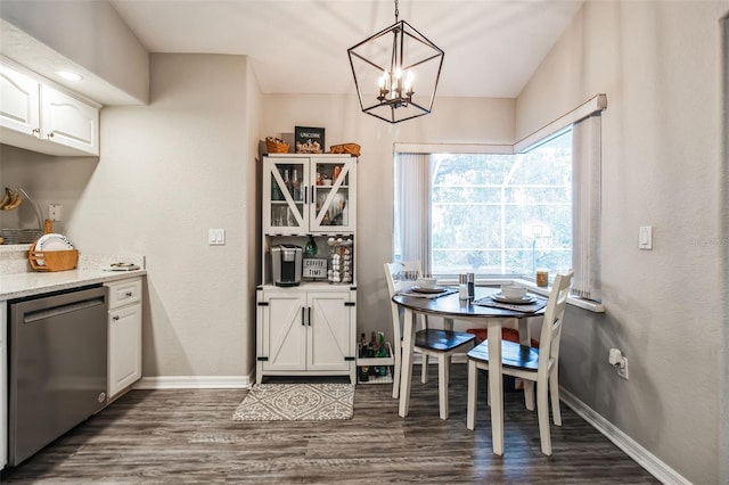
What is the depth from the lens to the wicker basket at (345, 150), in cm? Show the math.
Edge pixels: (329, 146), (360, 150)
Actual size across the line of sight ≈ 27.4 cm
Apparent size = √((360 - 329)² + (150 - 146)²) = 31 px
Focal length ≈ 370 px
Distance from the camera = focal length · actual size / apparent size = 370 · 27.4 / 31 = 327.0 cm
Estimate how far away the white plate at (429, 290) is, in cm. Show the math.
Edge pixels: (411, 290), (447, 290)
Actual size across the line of sight ≈ 26.9 cm
Apparent size = 447 - 411 = 36 px
Distance from the camera = focal length · actual size / apparent size = 370 · 26.9 / 36 = 276.5 cm
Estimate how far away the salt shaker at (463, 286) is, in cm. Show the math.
Edge pixels: (462, 273), (464, 300)
Actual size across the line of sight ≈ 18.3 cm
Apparent size = √((464 - 462)² + (300 - 273)²) = 27 px
Distance from the camera = focal length · actual size / apparent size = 370 · 18.3 / 27 = 250.8 cm
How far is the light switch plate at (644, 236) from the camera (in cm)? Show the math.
Edge pixels: (645, 225), (645, 250)
Actual size across the line of sight ≈ 13.4 cm
Apparent size = 250 - 225 = 25 px
Distance from the camera = focal length · actual size / apparent size = 370 · 13.4 / 25 = 198.3 cm
